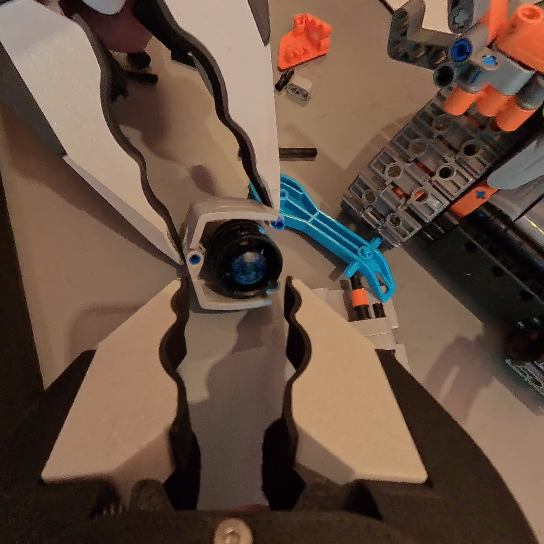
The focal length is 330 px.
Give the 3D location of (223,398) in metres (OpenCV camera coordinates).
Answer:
(-0.024, 0.061, 0.149)

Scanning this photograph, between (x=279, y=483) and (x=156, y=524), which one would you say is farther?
(x=279, y=483)

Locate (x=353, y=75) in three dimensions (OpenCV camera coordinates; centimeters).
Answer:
(5.2, -12.8, 24.6)

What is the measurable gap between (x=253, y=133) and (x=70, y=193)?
0.107 m

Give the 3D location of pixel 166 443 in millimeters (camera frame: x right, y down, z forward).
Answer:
(-22, 36, 62)

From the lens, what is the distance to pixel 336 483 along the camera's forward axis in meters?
0.062

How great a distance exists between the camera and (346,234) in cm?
18.1

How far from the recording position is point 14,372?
0.122 m

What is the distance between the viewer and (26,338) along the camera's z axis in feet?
0.440

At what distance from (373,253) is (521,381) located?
0.342ft

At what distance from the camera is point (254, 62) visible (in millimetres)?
129

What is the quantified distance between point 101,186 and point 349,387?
0.379 ft

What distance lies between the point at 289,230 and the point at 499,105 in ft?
0.320

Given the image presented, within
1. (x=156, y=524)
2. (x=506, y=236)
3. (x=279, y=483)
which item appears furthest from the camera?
(x=506, y=236)

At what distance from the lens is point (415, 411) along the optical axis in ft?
0.246

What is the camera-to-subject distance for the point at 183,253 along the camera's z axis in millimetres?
156

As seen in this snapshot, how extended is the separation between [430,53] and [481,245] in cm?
8.5

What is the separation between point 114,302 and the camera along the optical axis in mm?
155

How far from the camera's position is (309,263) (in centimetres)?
18.6

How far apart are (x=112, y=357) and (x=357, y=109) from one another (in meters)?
0.220

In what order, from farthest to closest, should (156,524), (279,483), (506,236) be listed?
(506,236) > (279,483) > (156,524)
